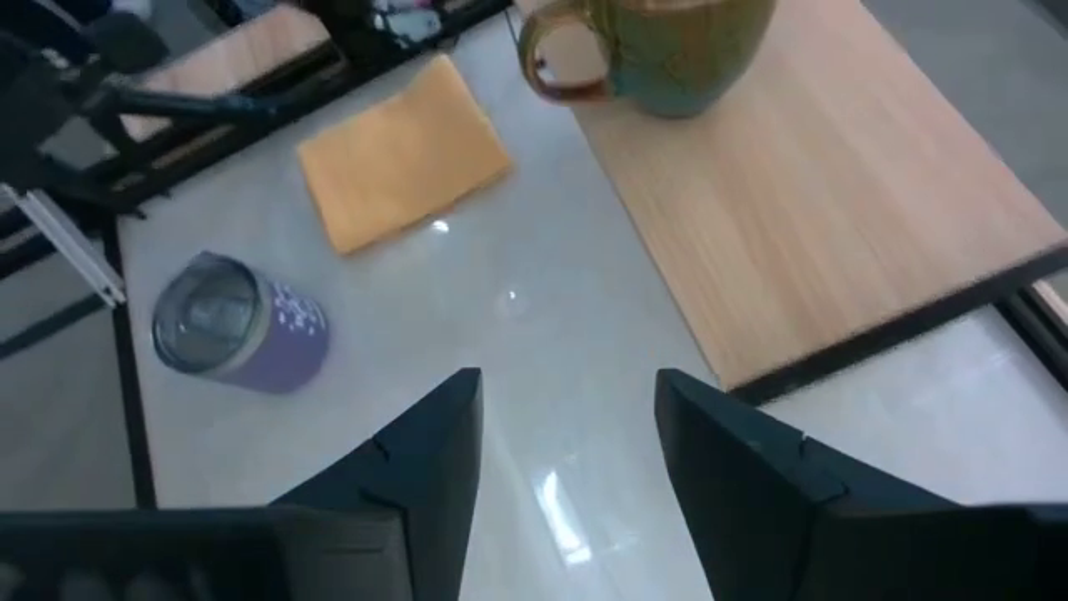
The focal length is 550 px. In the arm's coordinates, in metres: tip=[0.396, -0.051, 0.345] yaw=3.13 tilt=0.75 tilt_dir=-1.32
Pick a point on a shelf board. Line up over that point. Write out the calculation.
Shelf board: pixel (835, 184)
Where the gripper would land: (652, 474)
Error right in the image ~ 0.122 m
Error up in the image ~ 0.152 m
Image right, in the arm's axes = (cos(yaw), sin(yaw)) = (cos(3.13), sin(3.13)) = (-1.000, 0.012)
Image up, in the arm's axes = (-sin(yaw), cos(yaw)) = (-0.012, -1.000)
Move = error right * image right + error up * image up = 0.122 * (-1.000, 0.012) + 0.152 * (-0.012, -1.000) = (-0.124, -0.151) m
New position = tip + move = (0.396, -0.051) + (-0.124, -0.151) = (0.272, -0.202) m
Distance to move = sqrt((-0.124)**2 + (-0.151)**2) = 0.195 m
Already lined up (within 0.02 m)? 0.195 >= 0.02, so no
